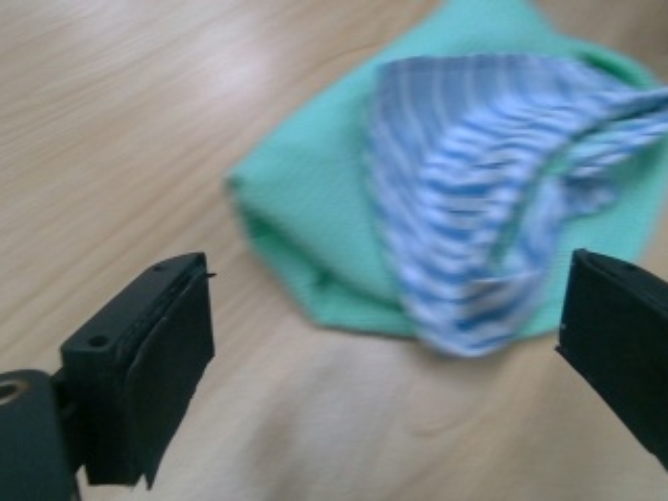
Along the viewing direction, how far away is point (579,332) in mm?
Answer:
About 91 millimeters from the camera.
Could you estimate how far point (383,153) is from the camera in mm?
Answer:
It's 157 millimeters away.
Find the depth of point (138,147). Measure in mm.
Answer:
Roughly 198 millimeters.
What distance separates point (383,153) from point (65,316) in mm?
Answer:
I'd say 124 millimeters.
